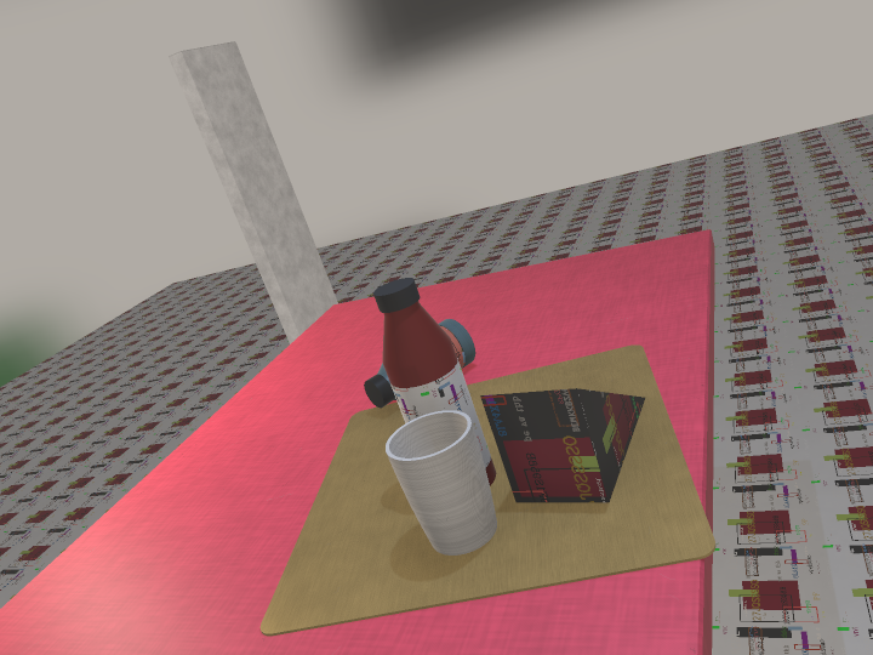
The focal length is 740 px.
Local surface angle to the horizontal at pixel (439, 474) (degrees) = 88
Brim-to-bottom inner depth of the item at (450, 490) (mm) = 71
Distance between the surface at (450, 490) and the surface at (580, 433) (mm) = 90
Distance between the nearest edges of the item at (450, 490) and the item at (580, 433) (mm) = 13
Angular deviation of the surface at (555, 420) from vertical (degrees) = 0
